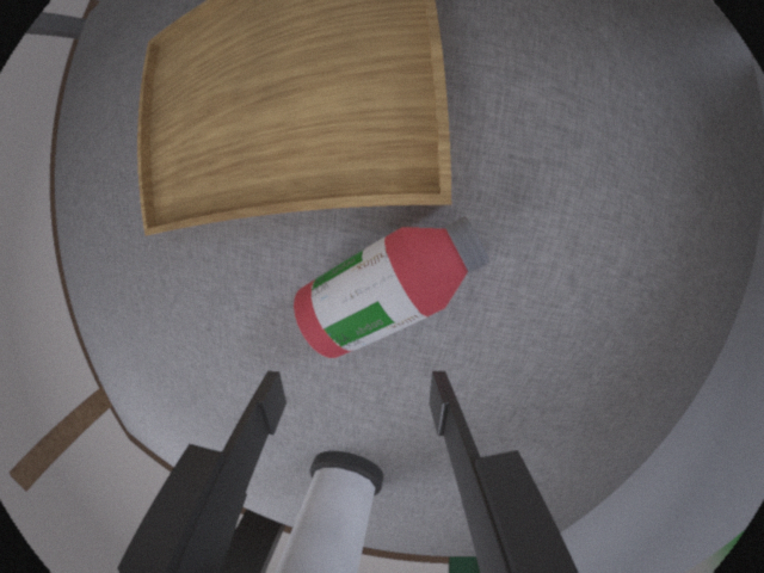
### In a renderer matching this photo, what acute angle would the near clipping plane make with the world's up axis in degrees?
68°

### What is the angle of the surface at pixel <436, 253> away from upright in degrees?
52°

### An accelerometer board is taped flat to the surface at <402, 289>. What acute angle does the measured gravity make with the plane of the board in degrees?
86°

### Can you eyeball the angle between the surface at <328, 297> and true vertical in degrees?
54°

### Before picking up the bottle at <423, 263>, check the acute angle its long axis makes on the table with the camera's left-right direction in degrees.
32°

